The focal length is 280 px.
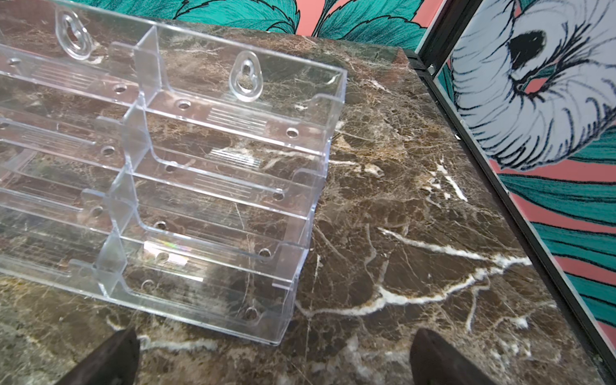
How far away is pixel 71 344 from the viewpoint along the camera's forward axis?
0.127 meters

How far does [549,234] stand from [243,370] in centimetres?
31.8

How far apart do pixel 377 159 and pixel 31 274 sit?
0.257 metres

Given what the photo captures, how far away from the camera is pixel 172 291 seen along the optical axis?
15.3 centimetres

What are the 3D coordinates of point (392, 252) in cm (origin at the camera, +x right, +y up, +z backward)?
(5.8, -4.0, -20.8)

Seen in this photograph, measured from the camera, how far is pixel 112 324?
136 millimetres

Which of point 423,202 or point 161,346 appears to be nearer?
point 161,346

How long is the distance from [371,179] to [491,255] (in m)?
0.100

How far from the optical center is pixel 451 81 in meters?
0.436

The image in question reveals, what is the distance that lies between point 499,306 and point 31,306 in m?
0.282

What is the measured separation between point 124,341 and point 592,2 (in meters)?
0.419

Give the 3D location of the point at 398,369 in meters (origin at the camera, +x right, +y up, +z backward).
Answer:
(0.049, -0.092, -0.165)

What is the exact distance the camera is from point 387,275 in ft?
0.644

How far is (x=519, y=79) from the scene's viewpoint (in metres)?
0.340

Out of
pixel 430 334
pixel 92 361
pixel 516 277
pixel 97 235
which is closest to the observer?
pixel 92 361

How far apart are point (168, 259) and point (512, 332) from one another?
0.221m

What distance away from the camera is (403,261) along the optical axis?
205 mm

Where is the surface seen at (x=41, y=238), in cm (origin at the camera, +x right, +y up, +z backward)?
(-16.1, -2.6, -14.8)

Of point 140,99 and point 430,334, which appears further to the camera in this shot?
point 140,99

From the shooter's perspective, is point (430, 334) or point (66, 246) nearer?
point (430, 334)

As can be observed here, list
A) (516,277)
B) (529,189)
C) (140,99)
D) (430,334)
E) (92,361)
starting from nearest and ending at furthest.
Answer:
(92,361) → (430,334) → (140,99) → (516,277) → (529,189)

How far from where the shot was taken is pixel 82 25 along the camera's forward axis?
5.07 inches

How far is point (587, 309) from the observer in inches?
10.79
